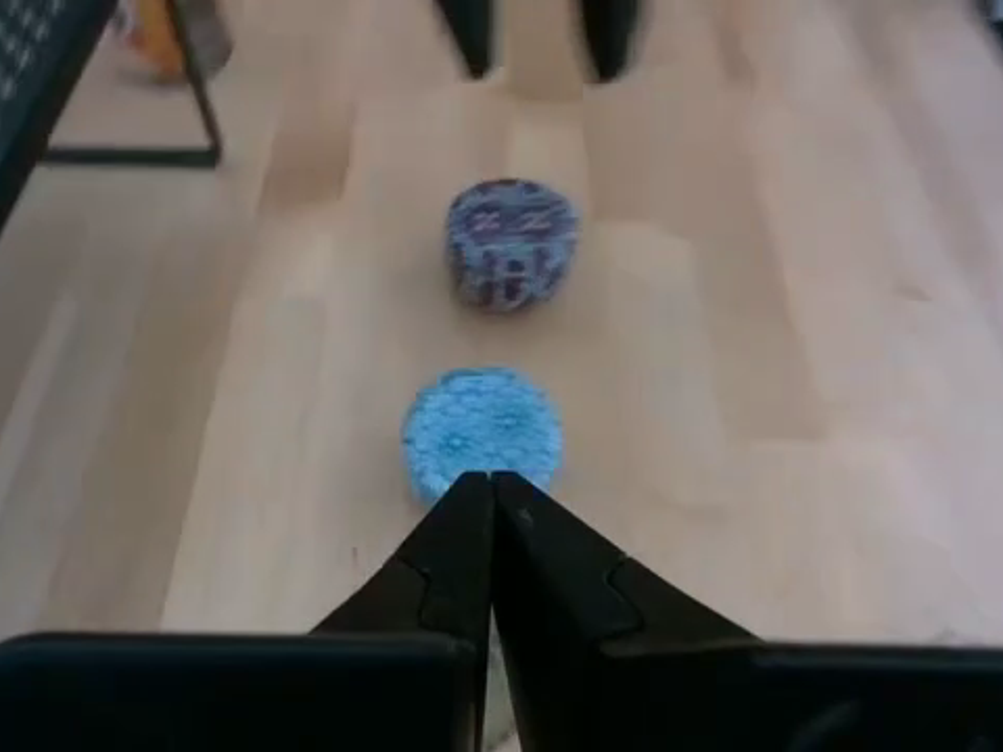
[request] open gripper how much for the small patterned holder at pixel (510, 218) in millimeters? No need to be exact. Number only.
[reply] 59
